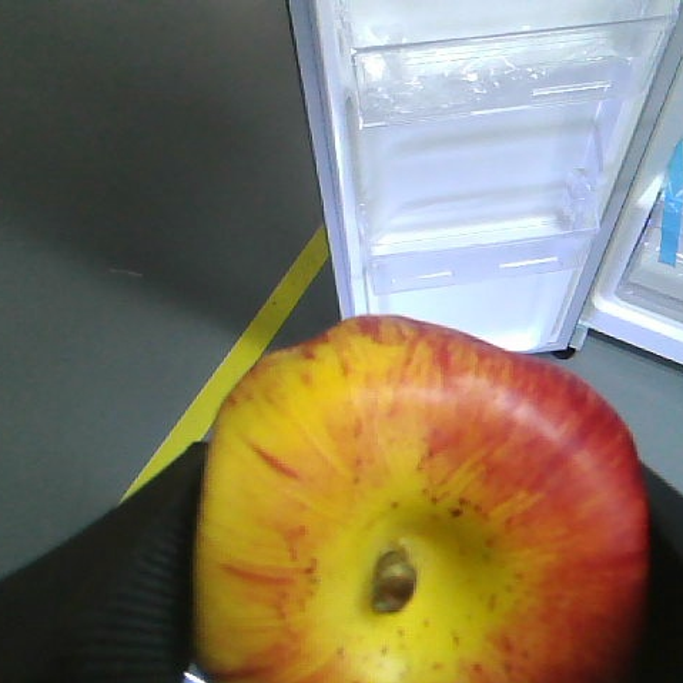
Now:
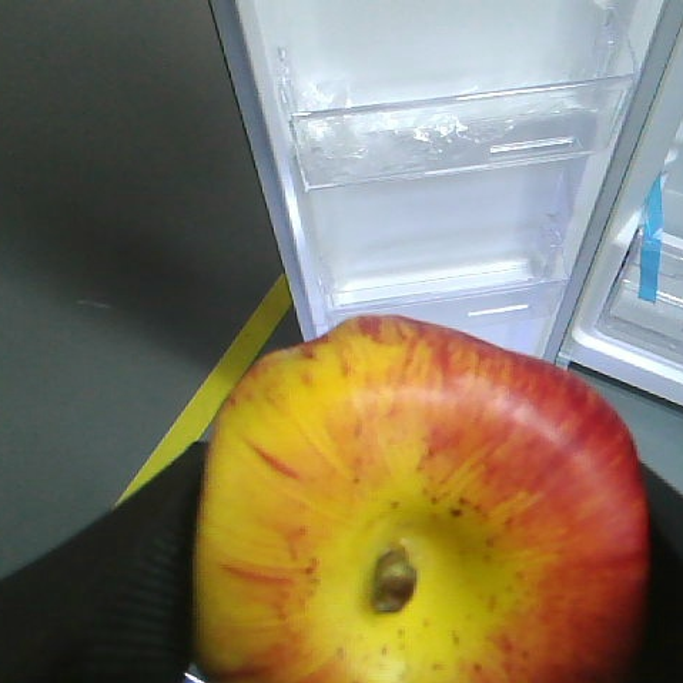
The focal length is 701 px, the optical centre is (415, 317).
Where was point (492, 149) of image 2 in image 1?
[534, 91]
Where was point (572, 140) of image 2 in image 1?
[608, 84]
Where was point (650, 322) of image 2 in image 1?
[669, 288]
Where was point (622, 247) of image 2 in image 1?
[644, 209]
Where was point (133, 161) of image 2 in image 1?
[159, 137]
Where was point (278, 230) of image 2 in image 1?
[323, 178]
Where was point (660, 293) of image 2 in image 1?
[680, 255]
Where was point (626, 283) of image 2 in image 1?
[647, 246]
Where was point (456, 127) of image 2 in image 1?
[504, 67]
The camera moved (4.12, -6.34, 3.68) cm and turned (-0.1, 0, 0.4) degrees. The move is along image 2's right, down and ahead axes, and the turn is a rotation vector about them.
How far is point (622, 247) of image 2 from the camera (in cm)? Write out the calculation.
Same point in image 1: (644, 209)
Lens distortion: small
Corrected for the turn = (644, 209) rotated by (0.1, 0, -0.4) degrees = (643, 206)
Shift in y = 206 - 247 = -41 px
Pixels from centre = 206 - 317 = -111 px
Depth = (focal length * move down - pixels from centre * move ahead) / shift = (701 * (-6.34) - (-111) * 3.68) / (-41) = (-4444.34 - (-408.48)) / (-41) = -4035.86 / (-41) = 98.4 cm
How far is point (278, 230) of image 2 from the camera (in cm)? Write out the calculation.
Same point in image 1: (323, 178)
Lens distortion: small
Corrected for the turn = (323, 178) rotated by (0.1, 0, -0.4) degrees = (322, 177)
Shift in y = 177 - 230 = -53 px
Pixels from centre = 177 - 317 = -140 px
Depth = (focal length * move down - pixels from centre * move ahead) / shift = (701 * (-6.34) - (-140) * 3.68) / (-53) = (-4444.34 - (-515.2)) / (-53) = -3929.14 / (-53) = 74.1 cm
